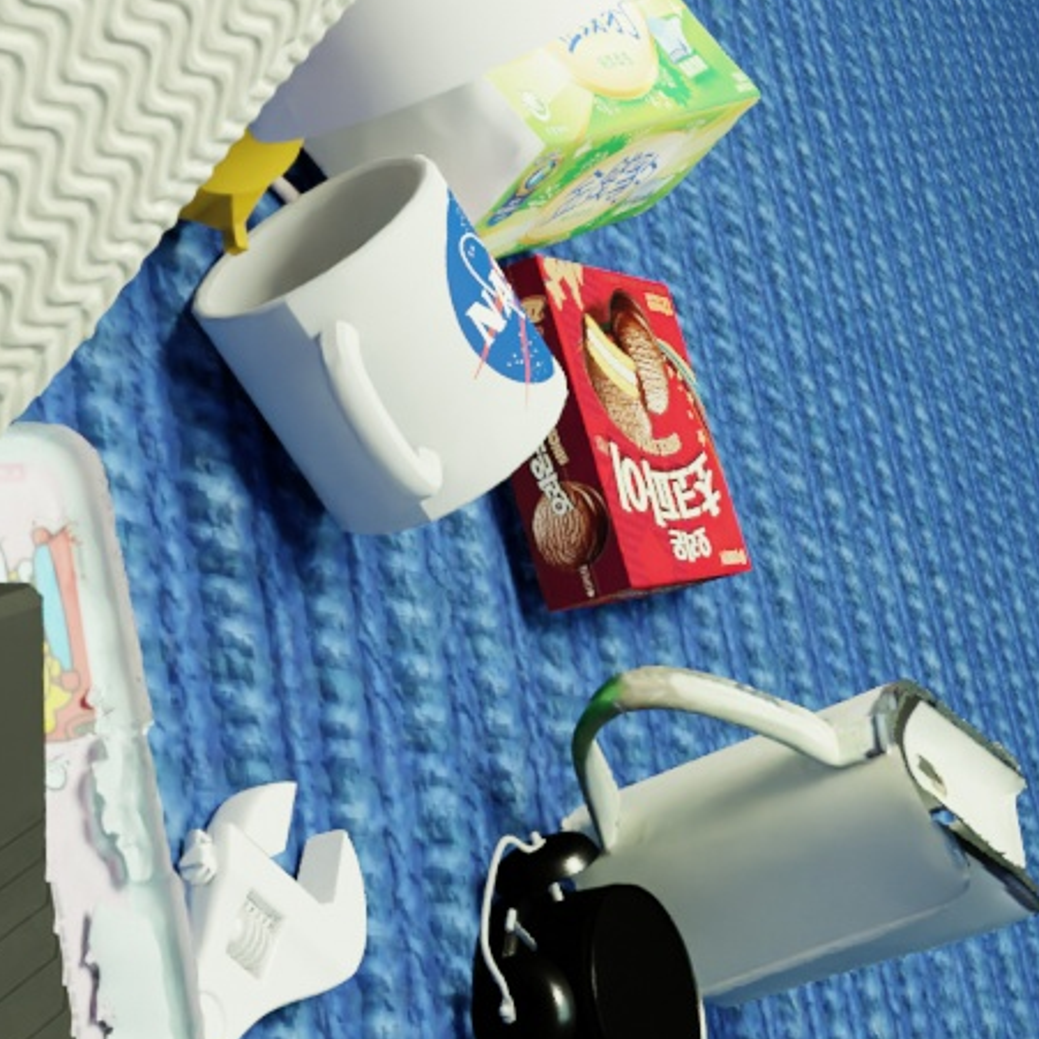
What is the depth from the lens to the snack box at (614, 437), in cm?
87.8
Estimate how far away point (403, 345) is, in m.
0.636
